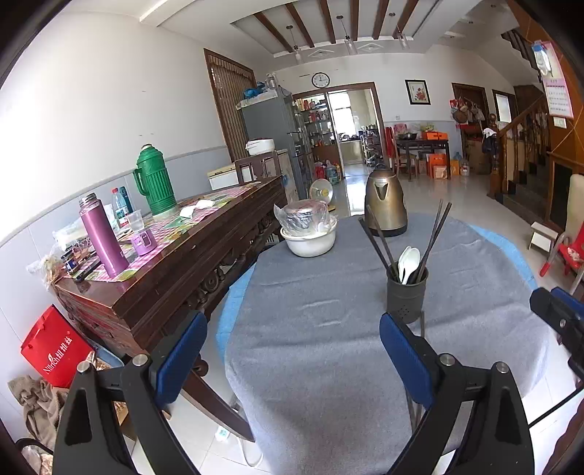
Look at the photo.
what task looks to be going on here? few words Possibly handling utensils on a table
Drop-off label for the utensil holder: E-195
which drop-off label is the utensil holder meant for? E-195
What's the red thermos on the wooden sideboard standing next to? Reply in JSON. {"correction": "the tall thermos with the handle is green, not red", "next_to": "a clear bottle with a blue cap"}
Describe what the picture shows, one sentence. A two-jawed gripper with blue pads reaches over a grey-topped table holding a metallic kettle, a dark utensil holder and a white bowl, with a dark wooden sideboard to the left and a room with exposed beams behind.
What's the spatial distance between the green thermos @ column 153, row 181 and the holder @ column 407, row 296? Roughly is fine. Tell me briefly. Best guess: 37 inches.
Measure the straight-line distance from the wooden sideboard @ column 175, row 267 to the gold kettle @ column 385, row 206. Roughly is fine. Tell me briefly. I get 24 inches.
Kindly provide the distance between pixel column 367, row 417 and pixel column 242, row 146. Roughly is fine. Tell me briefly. Roughly 123 inches.
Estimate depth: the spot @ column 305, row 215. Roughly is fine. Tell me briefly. It's roughly 25 inches from the lens.
